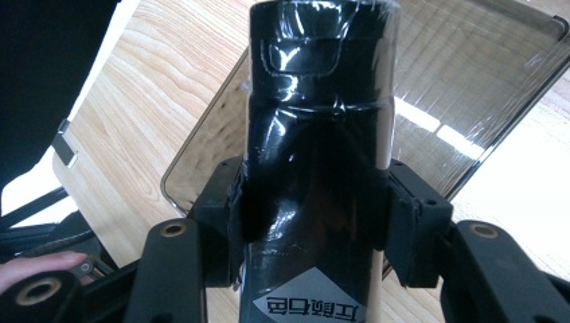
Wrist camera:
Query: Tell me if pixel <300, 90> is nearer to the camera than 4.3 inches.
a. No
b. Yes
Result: b. Yes
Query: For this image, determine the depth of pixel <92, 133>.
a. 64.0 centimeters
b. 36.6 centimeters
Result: b. 36.6 centimeters
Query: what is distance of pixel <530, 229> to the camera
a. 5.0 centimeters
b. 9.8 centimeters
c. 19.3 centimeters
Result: c. 19.3 centimeters
